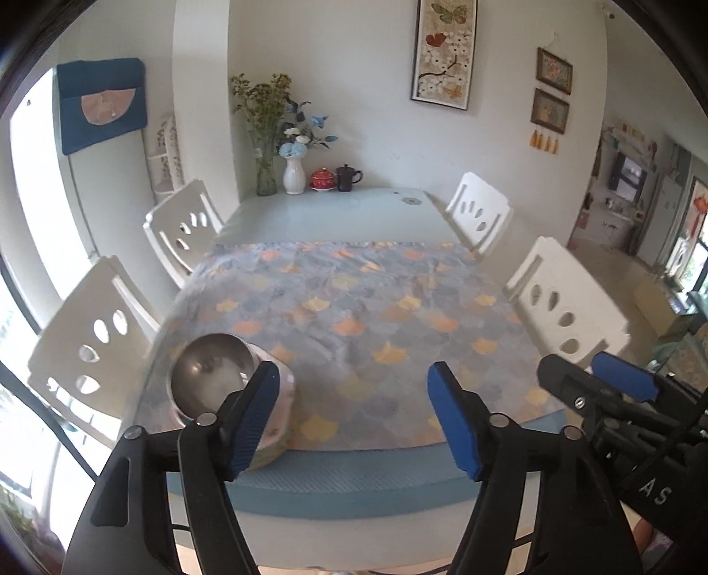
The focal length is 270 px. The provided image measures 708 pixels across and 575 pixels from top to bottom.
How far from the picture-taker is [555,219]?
1.276m

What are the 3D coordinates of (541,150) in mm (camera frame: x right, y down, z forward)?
(1003, -760, 1017)

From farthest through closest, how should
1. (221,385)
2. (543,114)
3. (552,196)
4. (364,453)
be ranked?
1. (552,196)
2. (543,114)
3. (364,453)
4. (221,385)

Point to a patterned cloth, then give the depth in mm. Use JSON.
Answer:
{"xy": [354, 309], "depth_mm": 555}

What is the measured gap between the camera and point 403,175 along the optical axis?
3.785 ft

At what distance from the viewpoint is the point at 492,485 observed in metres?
0.050

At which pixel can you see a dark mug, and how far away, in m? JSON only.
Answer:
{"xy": [348, 178], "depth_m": 1.081}

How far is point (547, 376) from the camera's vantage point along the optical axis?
10.6 centimetres

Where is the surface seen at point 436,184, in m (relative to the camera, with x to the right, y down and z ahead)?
(0.409, -0.529, 1.183)

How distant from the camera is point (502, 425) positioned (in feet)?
0.229

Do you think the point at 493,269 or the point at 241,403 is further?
the point at 493,269

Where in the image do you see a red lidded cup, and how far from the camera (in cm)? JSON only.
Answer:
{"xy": [322, 178], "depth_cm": 105.9}

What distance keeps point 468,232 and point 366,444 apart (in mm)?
844

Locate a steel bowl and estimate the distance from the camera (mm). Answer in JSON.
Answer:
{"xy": [207, 376], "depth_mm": 302}

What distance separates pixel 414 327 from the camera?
20.57 inches

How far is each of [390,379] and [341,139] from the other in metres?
1.002

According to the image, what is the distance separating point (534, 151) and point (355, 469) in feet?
5.051

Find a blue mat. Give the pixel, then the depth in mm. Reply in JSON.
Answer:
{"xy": [354, 482], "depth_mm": 300}

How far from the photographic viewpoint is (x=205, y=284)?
600 millimetres

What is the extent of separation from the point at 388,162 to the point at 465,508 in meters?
1.225

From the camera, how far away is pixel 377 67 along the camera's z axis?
81.8 centimetres

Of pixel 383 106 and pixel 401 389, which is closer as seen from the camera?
pixel 401 389
